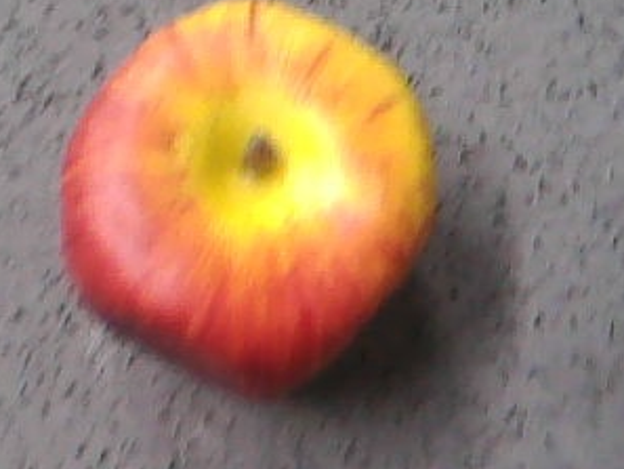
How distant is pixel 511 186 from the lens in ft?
0.809

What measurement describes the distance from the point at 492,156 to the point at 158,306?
0.109 metres

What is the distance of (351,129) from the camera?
17.5cm

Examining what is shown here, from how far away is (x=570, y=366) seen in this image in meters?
0.236

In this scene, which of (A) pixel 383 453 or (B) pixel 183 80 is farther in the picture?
(A) pixel 383 453

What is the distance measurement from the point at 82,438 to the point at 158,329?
0.060 m

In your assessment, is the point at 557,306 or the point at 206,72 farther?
the point at 557,306

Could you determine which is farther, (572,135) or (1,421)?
(572,135)

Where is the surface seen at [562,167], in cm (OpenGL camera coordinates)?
(5.8, 1.5, -25.0)

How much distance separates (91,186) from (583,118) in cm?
13.1

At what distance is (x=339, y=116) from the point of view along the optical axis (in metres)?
0.175

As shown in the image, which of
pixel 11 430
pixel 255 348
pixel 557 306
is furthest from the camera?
pixel 557 306

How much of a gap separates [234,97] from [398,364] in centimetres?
8.3

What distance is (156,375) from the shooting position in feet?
0.729

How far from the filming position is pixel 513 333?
23.6cm

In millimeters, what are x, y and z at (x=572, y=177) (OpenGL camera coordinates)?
(60, 13, -249)

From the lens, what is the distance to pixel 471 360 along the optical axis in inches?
9.18

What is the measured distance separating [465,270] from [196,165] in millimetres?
89

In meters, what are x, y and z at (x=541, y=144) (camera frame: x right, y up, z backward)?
(0.053, 0.021, -0.251)

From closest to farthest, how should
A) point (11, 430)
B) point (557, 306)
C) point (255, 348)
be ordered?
point (255, 348), point (11, 430), point (557, 306)

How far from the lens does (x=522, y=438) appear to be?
0.754 feet

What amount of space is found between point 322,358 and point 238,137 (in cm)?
4.0

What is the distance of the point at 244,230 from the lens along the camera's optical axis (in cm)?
17.0
